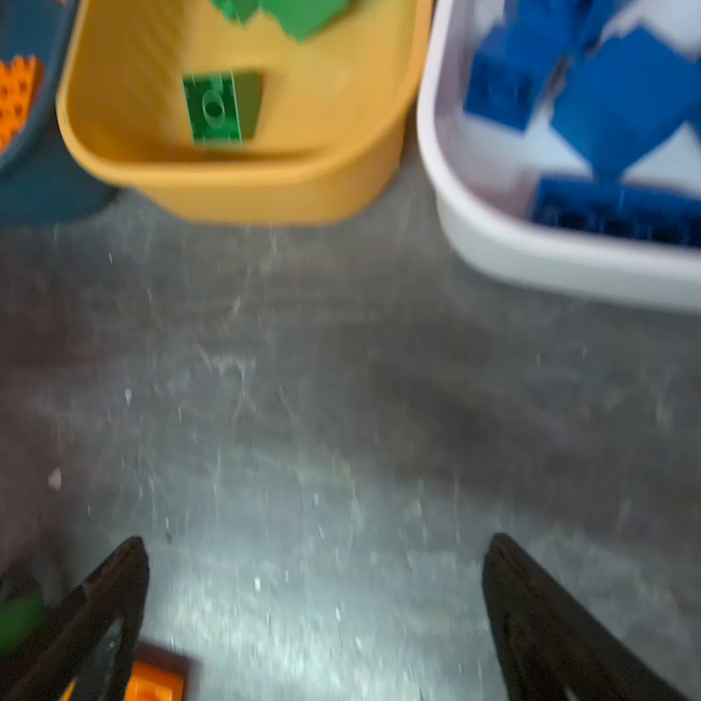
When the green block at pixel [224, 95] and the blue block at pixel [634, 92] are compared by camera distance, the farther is the green block.
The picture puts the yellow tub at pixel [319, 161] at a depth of 14.4cm.
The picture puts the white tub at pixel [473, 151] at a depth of 19.6cm.
